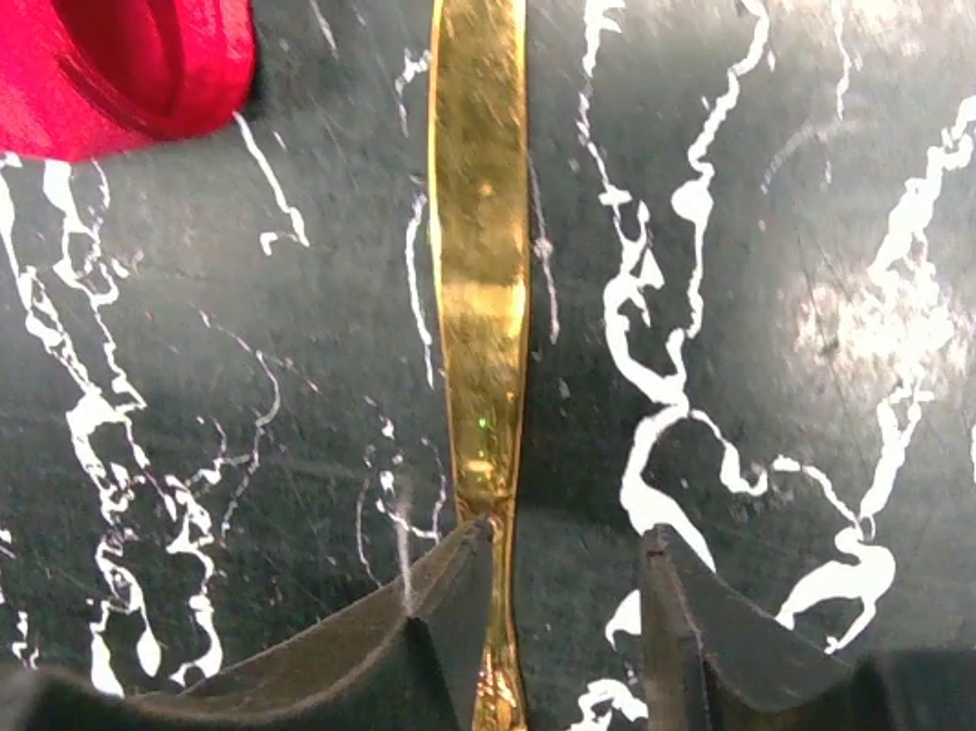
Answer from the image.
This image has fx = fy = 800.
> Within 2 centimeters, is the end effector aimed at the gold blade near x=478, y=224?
no
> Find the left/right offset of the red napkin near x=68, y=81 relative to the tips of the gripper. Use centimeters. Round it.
It comes to 7 centimeters to the left.
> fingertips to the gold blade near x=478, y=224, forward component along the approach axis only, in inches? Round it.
I'd say 2 inches.
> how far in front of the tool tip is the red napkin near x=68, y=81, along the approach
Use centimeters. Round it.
The red napkin near x=68, y=81: 4 centimeters.
